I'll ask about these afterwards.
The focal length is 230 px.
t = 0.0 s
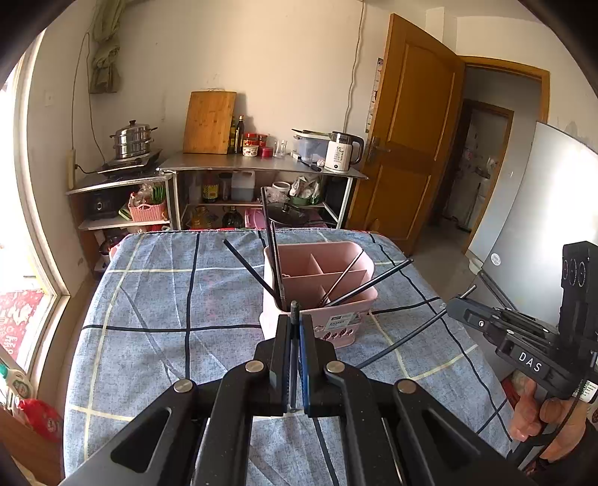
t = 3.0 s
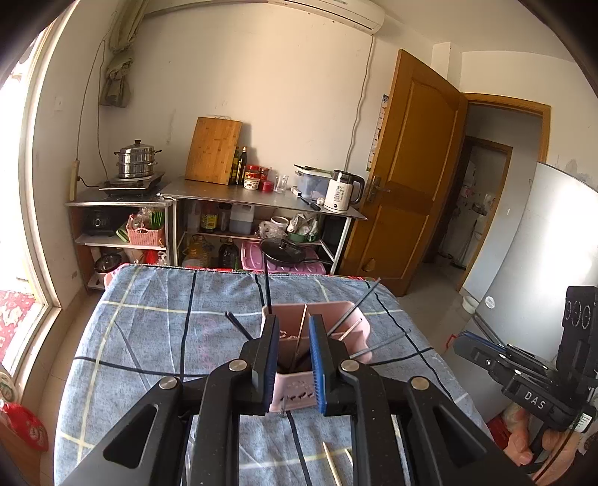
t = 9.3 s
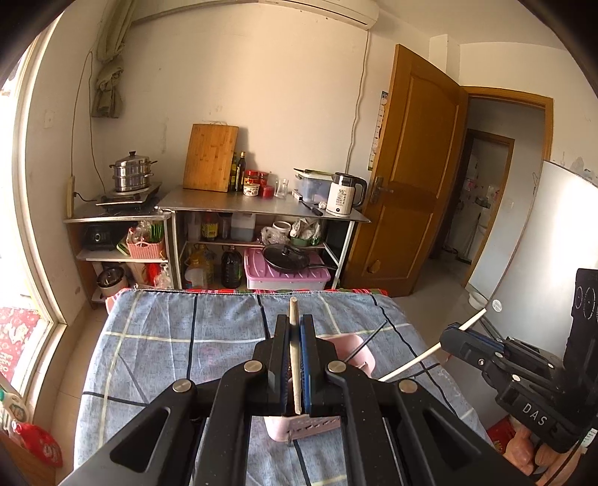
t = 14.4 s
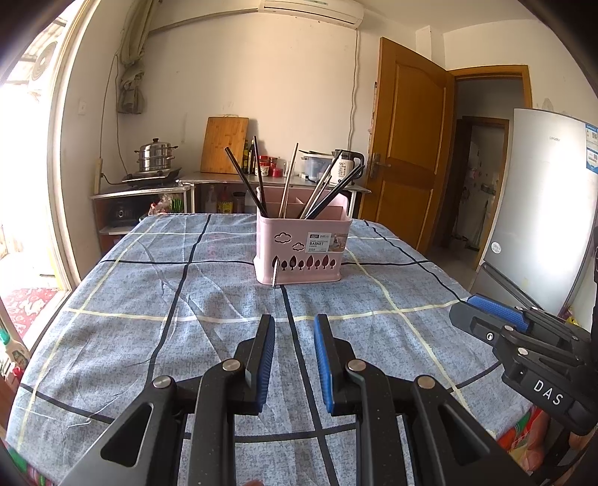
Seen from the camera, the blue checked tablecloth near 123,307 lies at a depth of 25.8 centimetres.
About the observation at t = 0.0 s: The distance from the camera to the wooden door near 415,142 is 131.5 centimetres.
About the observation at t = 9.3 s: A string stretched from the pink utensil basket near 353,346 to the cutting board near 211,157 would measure 138.6 centimetres.
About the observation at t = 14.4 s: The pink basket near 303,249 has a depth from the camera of 36.0 centimetres.
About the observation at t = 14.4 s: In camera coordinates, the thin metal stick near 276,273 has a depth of 36.2 centimetres.
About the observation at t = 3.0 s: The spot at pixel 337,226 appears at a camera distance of 156.0 centimetres.
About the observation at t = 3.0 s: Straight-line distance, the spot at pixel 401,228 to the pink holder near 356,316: 149.8 centimetres.
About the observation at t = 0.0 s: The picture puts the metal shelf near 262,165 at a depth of 120.0 centimetres.
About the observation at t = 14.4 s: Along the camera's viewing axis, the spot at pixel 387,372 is 22.6 centimetres out.
